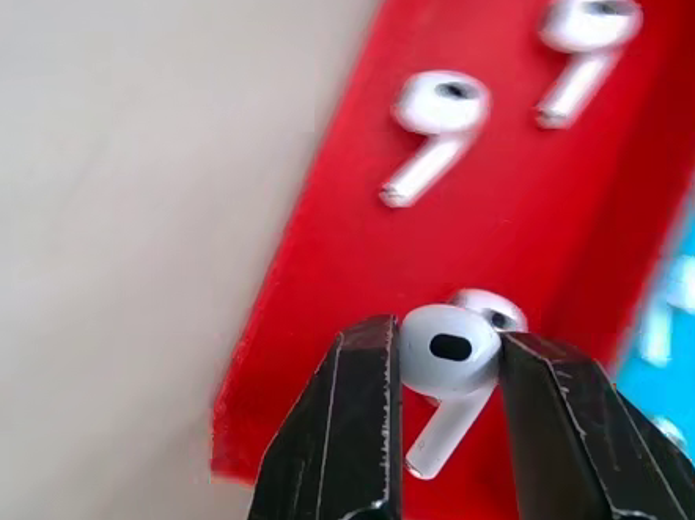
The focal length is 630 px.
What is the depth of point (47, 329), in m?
0.128
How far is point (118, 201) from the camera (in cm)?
12.7
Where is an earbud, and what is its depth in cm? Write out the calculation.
Location: (588, 25)
Edges: (542, 32), (604, 74)
Span in the image = √((604 − 542)² + (74 − 32)²) = 75 px
Physical span ≈ 1.8 cm
Depth = focal length × physical span / span in the image = 630 × 1.8 / 75 = 15.1 cm
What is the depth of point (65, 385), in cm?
13.1
